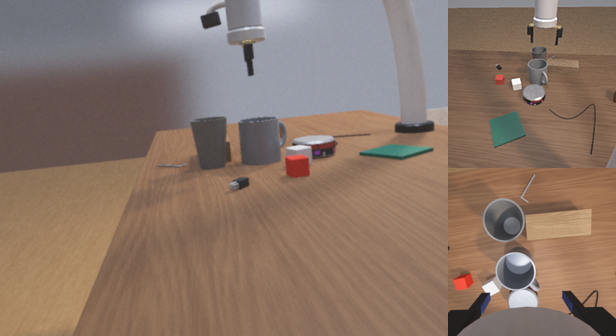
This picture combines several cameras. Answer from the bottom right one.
Tell me which of the can at 523,298 and the block at 558,224 is more distant from the lens. Answer: The can is further.
What distance separates the mug at 517,270 from the block at 558,224 in cm? Answer: 16.2 cm or so.
Range to the spot at pixel 488,180 in cm? Answer: Roughly 23.7 cm from the viewpoint.
Along the viewing direction, how far away is the spot at pixel 453,308 in cm? Answer: 29.4 cm.
How far is the cup at 503,220 from me, looking through this camera in cm? Answer: Its depth is about 24.4 cm.
What is the distance between the camera and the hex key at 526,189 in cm? Answer: Its depth is about 24.2 cm.
I want to know how far the mug at 517,270 is from the camera. Give it in cm. Answer: Somewhere near 27.7 cm.
Report the depth value at the spot at pixel 503,190. Give it in cm. Answer: It's roughly 24.4 cm from the lens.
